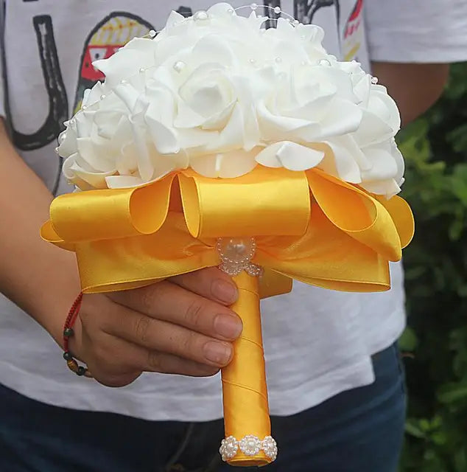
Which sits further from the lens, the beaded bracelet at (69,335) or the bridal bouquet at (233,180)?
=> Of the bridal bouquet at (233,180) and the beaded bracelet at (69,335), the one farther from the camera is the beaded bracelet.
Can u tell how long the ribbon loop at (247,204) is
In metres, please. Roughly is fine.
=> End to end, the ribbon loop at (247,204) spans about 0.07m.
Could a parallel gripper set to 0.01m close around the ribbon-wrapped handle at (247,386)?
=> no
